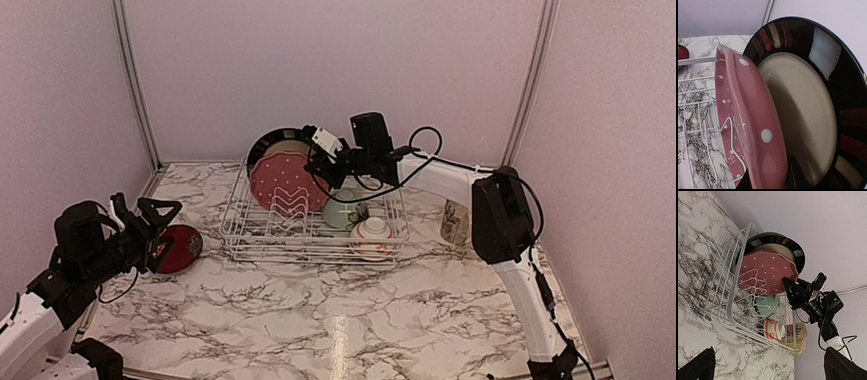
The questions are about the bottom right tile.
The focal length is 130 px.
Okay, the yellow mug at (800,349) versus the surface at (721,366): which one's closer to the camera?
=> surface at (721,366)
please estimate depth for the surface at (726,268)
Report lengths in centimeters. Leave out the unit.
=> 39.6
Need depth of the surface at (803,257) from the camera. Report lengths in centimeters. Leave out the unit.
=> 40.6
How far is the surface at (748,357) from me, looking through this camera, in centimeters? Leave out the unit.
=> 38.3
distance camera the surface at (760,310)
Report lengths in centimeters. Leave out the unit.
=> 46.7
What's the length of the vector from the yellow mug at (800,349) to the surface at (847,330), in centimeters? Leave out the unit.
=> 40.8
